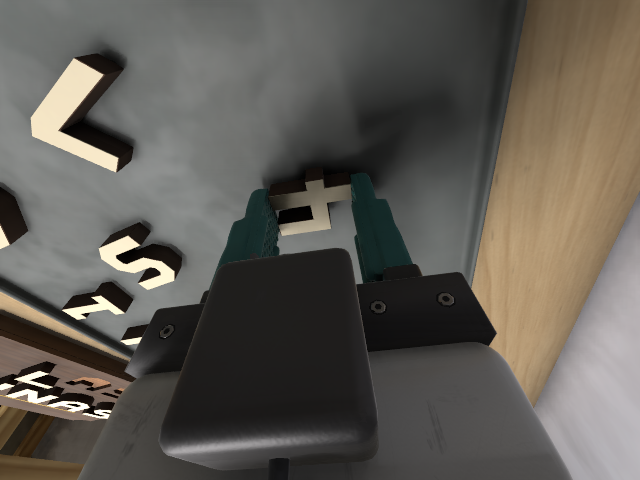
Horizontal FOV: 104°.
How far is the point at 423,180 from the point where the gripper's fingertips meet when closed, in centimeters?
7.3

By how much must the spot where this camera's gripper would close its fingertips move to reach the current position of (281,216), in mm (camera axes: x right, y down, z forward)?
(-20, 9, 6)

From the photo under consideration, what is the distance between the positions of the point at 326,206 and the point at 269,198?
0.033m

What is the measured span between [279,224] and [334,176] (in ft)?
0.146

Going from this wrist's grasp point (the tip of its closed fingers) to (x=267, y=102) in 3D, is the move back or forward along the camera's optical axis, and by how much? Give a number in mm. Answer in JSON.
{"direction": "back", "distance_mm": 28}

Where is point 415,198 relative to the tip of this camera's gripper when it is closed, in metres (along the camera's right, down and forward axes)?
(0.069, -0.004, 0.015)

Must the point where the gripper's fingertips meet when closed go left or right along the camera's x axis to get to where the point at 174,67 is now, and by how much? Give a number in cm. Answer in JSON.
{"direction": "left", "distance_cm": 6.3}

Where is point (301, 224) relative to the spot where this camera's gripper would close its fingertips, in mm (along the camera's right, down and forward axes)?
(-7, 15, 1)

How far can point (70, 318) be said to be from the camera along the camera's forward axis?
247 millimetres

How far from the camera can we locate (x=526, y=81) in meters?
0.130

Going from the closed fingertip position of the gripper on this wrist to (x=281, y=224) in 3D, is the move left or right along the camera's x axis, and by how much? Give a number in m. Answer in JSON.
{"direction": "left", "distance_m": 0.019}

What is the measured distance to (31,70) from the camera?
0.117 m

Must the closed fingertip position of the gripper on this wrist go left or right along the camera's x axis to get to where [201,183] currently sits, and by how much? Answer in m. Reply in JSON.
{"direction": "left", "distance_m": 0.070}

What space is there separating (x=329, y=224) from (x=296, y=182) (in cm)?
3.3

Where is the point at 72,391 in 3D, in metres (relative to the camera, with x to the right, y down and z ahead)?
(-0.337, 0.206, 0.343)

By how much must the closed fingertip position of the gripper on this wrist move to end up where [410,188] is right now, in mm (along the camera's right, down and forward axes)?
(64, -10, 9)

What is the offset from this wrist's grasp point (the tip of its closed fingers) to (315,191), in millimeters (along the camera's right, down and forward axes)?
(2, -3, -14)

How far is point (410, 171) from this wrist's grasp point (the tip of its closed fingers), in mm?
64

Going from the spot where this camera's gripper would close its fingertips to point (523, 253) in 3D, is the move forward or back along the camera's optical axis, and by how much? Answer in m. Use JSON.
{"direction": "forward", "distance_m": 0.061}

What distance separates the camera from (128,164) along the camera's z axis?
5.84 inches
